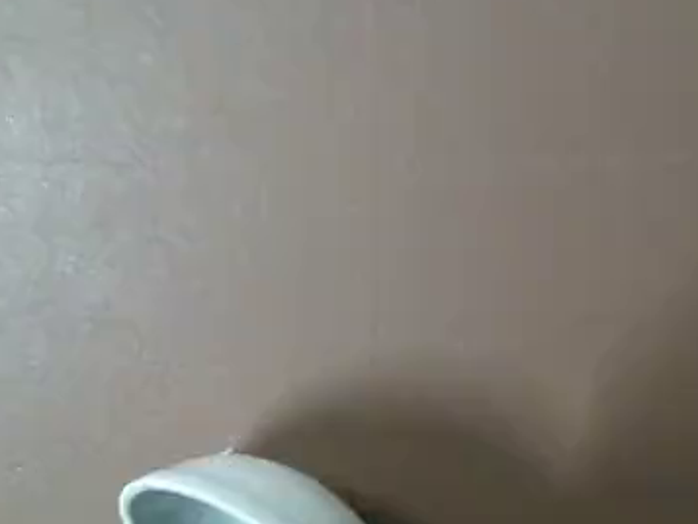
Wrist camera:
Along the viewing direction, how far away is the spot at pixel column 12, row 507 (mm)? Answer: 197 mm
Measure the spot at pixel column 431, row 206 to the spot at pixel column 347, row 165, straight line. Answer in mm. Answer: 17 mm
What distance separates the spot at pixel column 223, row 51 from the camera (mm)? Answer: 144 mm
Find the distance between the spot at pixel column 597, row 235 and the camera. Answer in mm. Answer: 131 mm
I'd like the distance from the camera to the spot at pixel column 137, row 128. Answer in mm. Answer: 154 mm
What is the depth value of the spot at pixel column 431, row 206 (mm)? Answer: 139 mm
